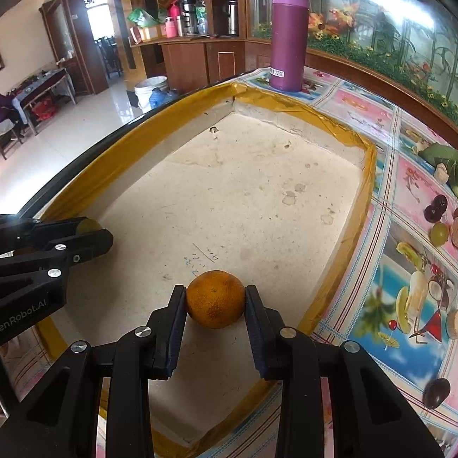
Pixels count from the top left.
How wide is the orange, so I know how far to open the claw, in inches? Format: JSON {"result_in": 1.2}
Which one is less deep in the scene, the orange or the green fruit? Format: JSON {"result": "orange"}
